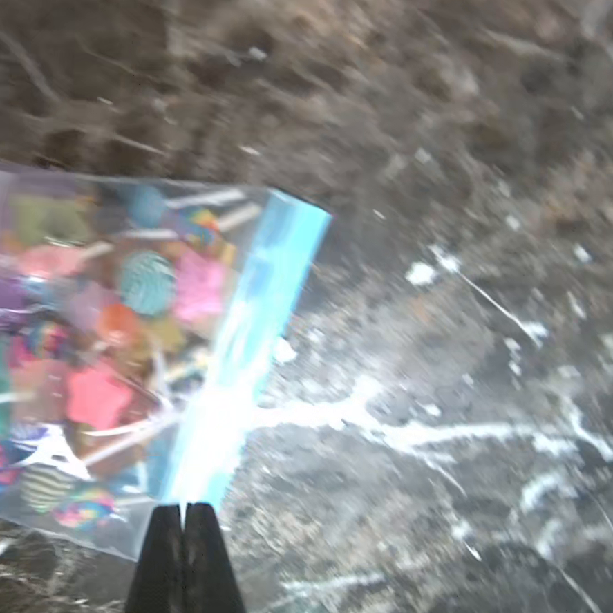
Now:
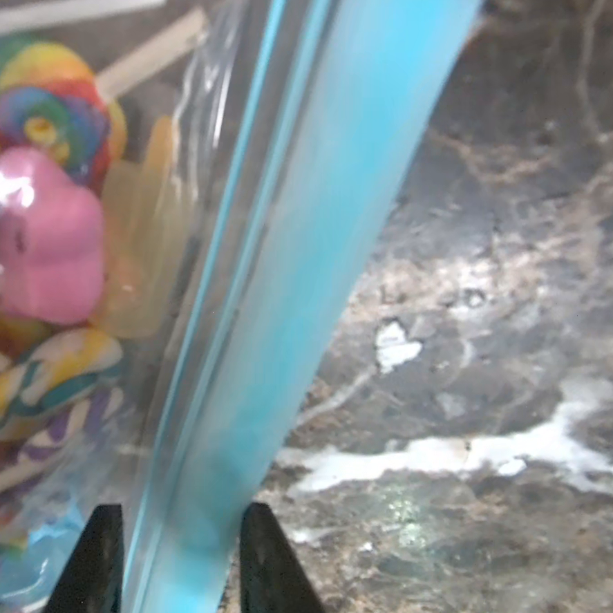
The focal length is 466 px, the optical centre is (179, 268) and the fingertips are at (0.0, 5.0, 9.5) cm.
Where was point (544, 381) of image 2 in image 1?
[348, 377]
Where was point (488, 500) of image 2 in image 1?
[326, 443]
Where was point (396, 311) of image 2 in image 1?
[285, 333]
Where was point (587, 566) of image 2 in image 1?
[376, 490]
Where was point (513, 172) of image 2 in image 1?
[332, 277]
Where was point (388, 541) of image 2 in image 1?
[277, 466]
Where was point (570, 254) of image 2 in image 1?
[355, 316]
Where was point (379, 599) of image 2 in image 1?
[270, 508]
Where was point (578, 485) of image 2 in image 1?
[368, 438]
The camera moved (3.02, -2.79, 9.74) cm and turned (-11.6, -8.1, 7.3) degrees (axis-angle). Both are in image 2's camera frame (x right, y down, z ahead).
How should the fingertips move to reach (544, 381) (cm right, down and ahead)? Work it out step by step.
Same point in image 1: (348, 377)
Lens distortion: small
Without the rotation = (348, 377) rotated by (11.6, 8.1, -7.3) degrees = (430, 257)
Shift in y = 257 - 381 = -124 px
Pixels from centre = 257 - 268 = -11 px
Depth = (focal length * move down - pixels from centre * move ahead) / shift = (466 * (-2.79) - (-11) * 9.74) / (-124) = (-1300.14 - (-107.14)) / (-124) = -1193 / (-124) = 9.6 cm
Right of the camera ~ 7.6 cm
Down from the camera ~ 2.2 cm
Offset = (right, down, depth) - fingertips = (7.6, 2.2, 9.6) - (0.0, 5.0, 9.5) = (7.6, -2.8, 0.1) cm
Between the fingers? no
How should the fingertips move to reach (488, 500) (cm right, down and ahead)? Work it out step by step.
Same point in image 1: (326, 443)
Lens distortion: small
Without the rotation = (326, 443) rotated by (11.6, 8.1, -7.3) degrees = (408, 325)
Shift in y = 325 - 500 = -175 px
Pixels from centre = 325 - 268 = 57 px
Depth = (focal length * move down - pixels from centre * move ahead) / shift = (466 * (-2.79) - 57 * 9.74) / (-175) = (-1300.14 - 555.18) / (-175) = -1855.32 / (-175) = 10.6 cm
Right of the camera ~ 7.1 cm
Down from the camera ~ 5.0 cm
Offset = (right, down, depth) - fingertips = (7.1, 5.0, 10.6) - (0.0, 5.0, 9.5) = (7.1, 0.0, 1.1) cm
Between the fingers? no
